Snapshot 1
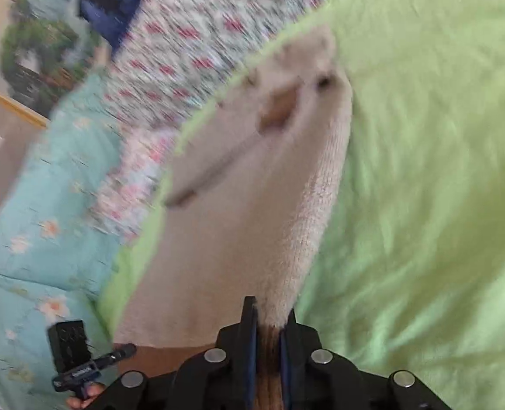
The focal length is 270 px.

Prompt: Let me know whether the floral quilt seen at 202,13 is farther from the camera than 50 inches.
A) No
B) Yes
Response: A

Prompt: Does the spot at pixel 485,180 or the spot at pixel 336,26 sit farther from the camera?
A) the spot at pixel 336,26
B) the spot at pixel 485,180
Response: A

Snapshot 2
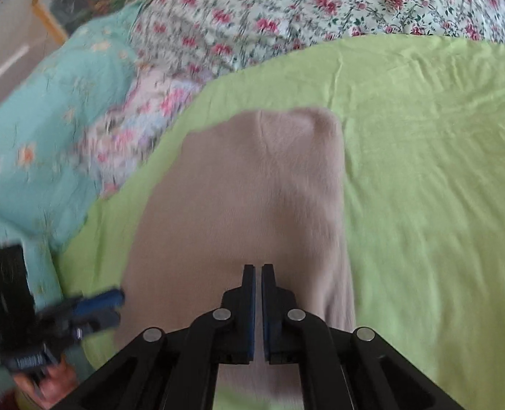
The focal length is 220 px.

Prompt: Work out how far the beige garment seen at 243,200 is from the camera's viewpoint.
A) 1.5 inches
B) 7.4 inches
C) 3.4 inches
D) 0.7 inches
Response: B

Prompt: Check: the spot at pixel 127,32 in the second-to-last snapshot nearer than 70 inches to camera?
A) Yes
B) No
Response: A

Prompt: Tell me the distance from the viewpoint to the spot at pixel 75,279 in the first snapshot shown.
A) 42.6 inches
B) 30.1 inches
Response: B

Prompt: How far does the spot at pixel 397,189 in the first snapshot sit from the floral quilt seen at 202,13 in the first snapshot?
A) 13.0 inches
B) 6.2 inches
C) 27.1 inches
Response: C

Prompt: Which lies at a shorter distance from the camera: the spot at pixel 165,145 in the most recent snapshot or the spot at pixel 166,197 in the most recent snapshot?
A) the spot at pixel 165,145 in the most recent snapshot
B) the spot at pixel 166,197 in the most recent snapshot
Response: B

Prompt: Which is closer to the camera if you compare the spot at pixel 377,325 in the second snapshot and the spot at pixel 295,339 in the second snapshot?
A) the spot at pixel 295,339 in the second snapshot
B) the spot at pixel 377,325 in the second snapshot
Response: A

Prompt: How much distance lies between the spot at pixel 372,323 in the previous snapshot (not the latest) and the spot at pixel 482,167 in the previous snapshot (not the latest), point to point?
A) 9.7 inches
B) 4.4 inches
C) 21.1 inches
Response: B

